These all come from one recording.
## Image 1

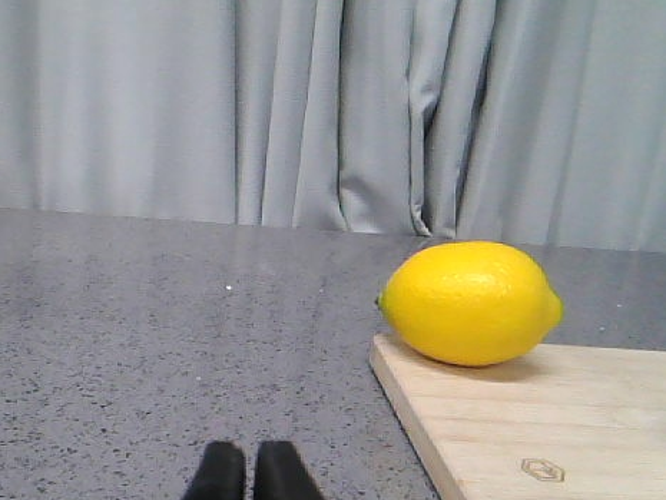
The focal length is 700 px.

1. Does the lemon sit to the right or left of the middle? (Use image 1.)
right
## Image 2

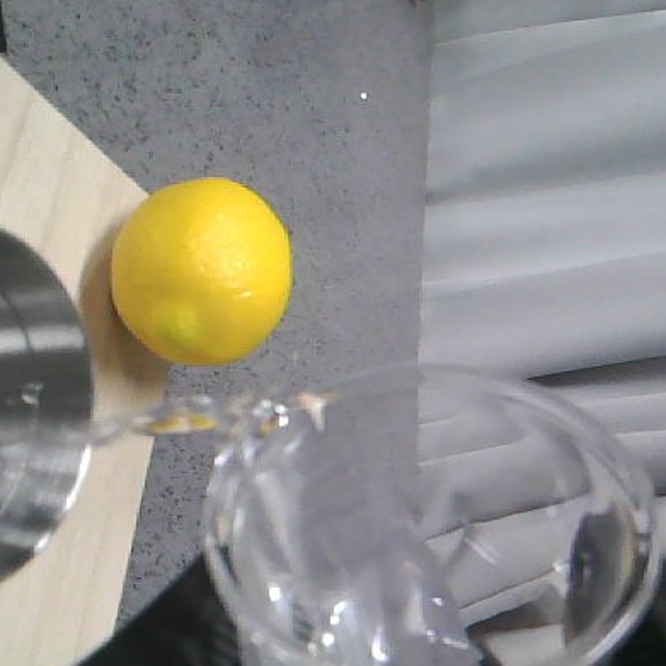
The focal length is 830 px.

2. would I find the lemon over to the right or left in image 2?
left
